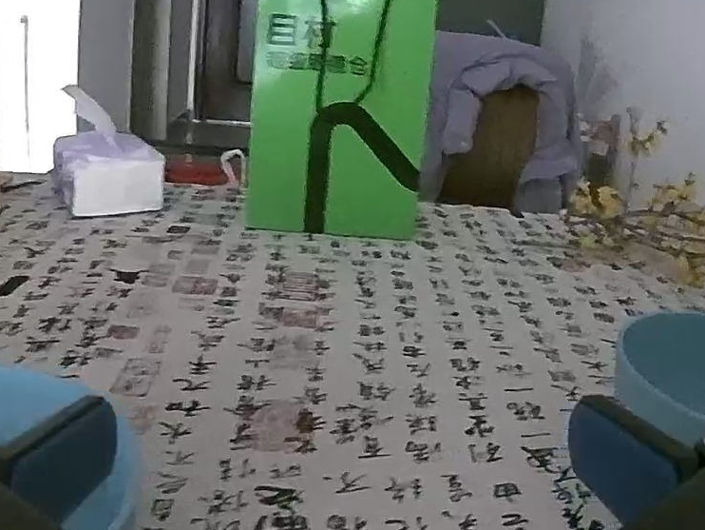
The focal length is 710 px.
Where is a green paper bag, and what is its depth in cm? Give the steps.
Location: (343, 32)
Edge pixels: (253, 92), (428, 104)
Size in the image = √((428 − 253)² + (104 − 92)²) = 175 px
True size ≈ 17.6 cm
Depth = focal length × true size ÷ size in the image = 710 × 17.6 ÷ 175 = 71.4 cm
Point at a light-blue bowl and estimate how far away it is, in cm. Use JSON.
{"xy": [696, 376], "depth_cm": 41.9}
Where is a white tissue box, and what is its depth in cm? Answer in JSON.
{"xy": [105, 174], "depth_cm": 71.4}
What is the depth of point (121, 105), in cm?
354.5
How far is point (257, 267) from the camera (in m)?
0.636
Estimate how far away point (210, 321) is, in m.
0.528
